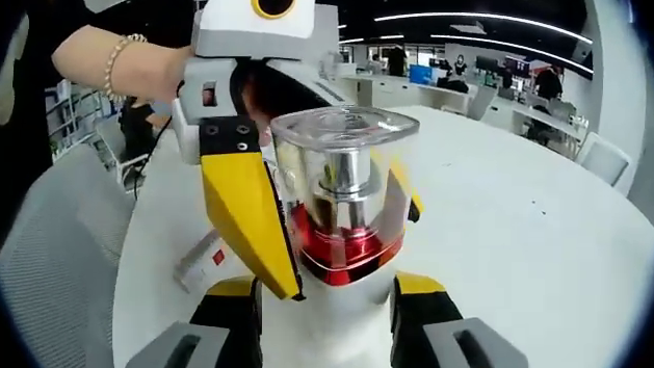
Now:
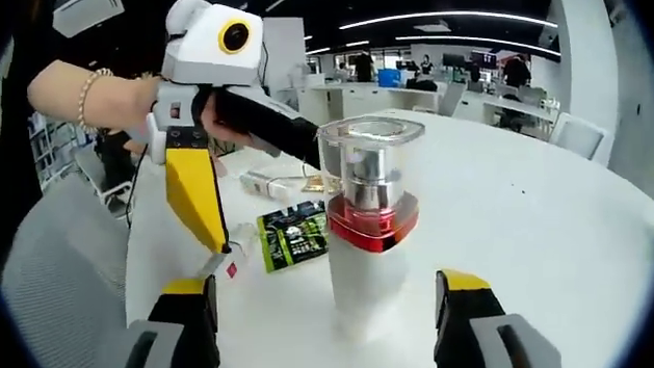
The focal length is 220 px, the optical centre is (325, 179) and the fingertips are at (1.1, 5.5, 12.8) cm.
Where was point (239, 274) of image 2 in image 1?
[227, 262]
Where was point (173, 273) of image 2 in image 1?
[172, 254]
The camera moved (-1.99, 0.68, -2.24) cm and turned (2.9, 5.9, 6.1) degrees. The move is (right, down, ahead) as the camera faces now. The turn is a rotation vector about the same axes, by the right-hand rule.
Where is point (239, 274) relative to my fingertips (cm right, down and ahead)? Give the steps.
Match in image 1: (227, 262)
Lens distortion: large, but it mostly cancels out here
Without the rotation = (227, 262) rotated by (-2.9, -5.9, -6.1) degrees = (207, 292)
Parallax in x = 207 - 239 = -32 px
Pixels from centre = 207 - 325 = -118 px
Depth = (focal length * move right - pixels from centre * move ahead) / parallax = (220 * (-1.99) - (-118) * (-2.24)) / (-32) = (-437.8 - 264.32) / (-32) = -702.12 / (-32) = 21.9 cm
Right of the camera ≈ -9.7 cm
Down from the camera ≈ 10.8 cm
From the fingertips = (right, down, depth) - fingertips = (-9.7, 10.8, 21.9) - (1.1, 5.5, 12.8) = (-10.8, 5.3, 9.1) cm
Would closing now pinch that exact spot? no
